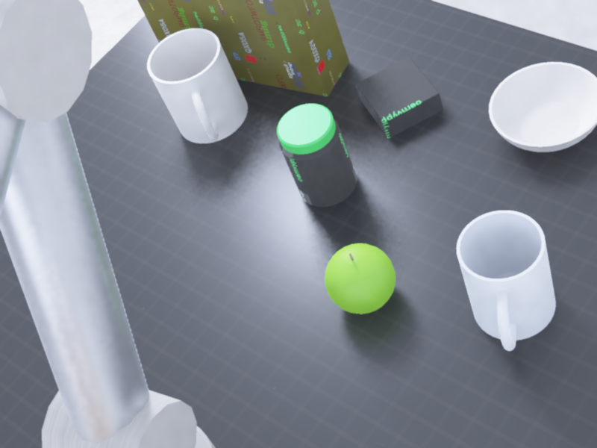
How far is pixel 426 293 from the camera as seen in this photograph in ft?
3.677

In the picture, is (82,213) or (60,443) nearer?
(82,213)

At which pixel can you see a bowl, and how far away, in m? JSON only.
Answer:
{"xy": [545, 106], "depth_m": 1.223}

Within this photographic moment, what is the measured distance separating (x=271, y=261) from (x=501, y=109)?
0.307m

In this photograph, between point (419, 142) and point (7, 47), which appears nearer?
point (7, 47)

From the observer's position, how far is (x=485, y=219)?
103.5 centimetres

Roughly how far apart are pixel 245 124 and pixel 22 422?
1.452 ft

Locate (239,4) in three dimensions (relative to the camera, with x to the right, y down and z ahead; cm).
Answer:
(-6.8, -25.4, 126.8)

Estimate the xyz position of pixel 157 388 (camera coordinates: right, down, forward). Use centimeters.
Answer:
(-14.7, 17.1, 114.1)

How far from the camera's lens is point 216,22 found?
1.318 meters

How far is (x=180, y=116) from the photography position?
131.6cm

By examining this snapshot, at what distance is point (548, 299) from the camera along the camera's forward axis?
1.037 metres

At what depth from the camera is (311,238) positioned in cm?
120.6

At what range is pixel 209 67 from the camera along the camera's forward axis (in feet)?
4.148

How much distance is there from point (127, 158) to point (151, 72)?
131 millimetres

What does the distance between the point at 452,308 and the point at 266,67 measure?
1.368 feet

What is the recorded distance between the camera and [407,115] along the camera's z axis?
125.0 centimetres

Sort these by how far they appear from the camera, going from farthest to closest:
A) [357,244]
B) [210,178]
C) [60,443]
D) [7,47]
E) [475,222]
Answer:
[210,178] → [357,244] → [475,222] → [60,443] → [7,47]
